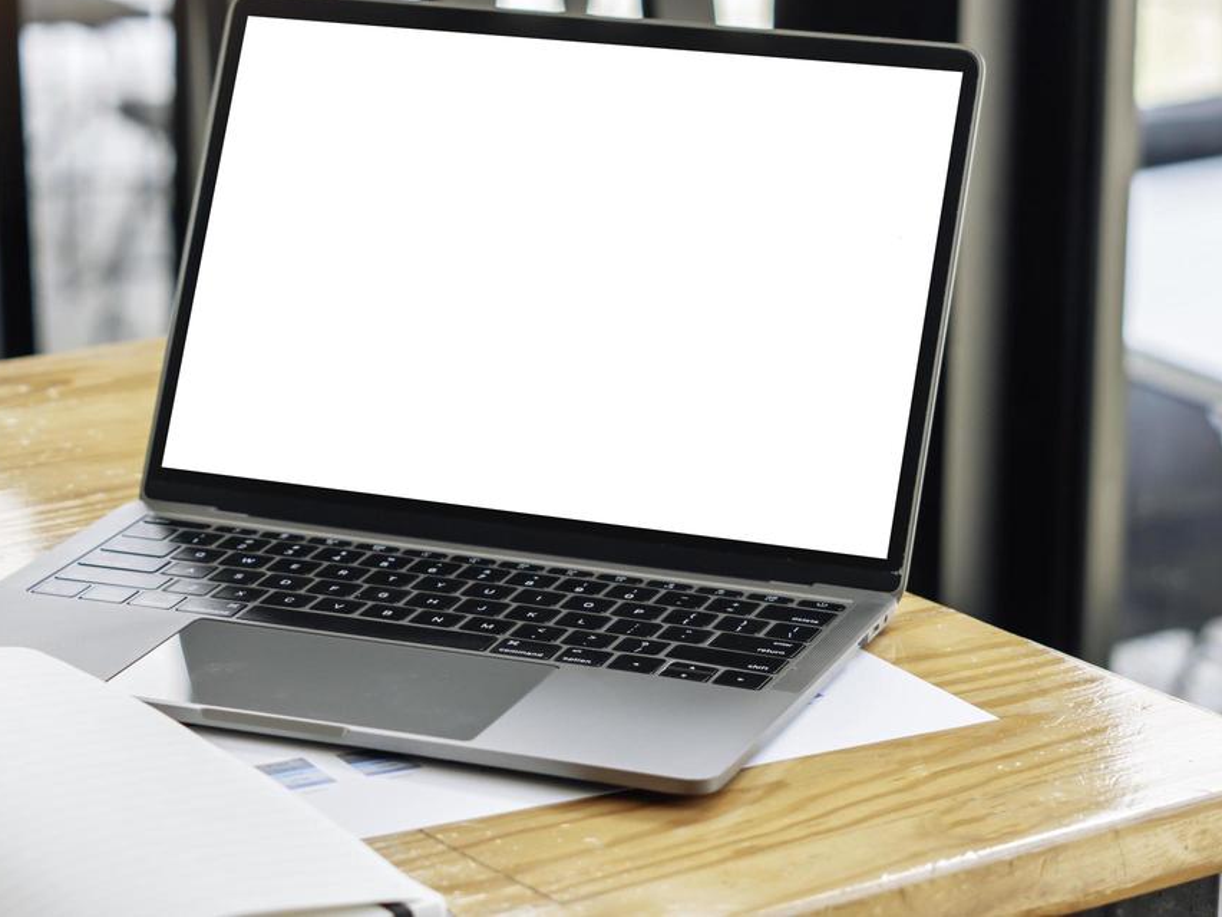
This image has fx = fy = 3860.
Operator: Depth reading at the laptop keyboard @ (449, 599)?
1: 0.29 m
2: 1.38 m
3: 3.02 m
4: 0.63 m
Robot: 2
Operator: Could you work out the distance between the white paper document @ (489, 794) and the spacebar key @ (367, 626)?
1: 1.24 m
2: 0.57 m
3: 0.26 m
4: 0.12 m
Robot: 4
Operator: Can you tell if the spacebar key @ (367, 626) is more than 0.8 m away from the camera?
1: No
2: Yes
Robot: 2
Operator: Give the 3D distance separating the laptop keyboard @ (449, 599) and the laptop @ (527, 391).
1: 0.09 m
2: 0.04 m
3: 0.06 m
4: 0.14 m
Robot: 1
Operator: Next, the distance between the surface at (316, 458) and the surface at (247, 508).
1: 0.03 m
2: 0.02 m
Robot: 1
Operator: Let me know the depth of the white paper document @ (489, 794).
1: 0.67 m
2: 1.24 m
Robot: 2
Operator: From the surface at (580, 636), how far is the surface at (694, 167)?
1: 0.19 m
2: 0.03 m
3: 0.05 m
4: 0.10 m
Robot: 1
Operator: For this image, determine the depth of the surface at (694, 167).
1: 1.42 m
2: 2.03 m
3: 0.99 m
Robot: 1
